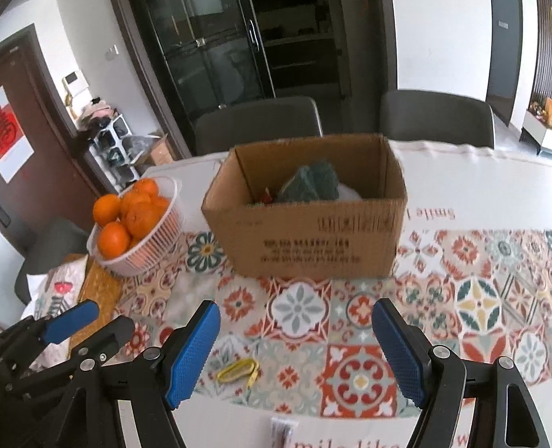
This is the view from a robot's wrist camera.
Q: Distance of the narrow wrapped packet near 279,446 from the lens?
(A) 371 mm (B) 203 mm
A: B
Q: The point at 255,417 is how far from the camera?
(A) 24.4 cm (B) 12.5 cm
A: A
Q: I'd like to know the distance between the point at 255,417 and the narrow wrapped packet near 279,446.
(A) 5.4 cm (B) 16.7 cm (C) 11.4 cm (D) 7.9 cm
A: A
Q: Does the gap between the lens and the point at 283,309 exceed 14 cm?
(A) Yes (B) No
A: A
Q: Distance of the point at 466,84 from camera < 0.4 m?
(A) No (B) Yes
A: A
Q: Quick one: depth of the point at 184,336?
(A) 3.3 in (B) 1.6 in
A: A
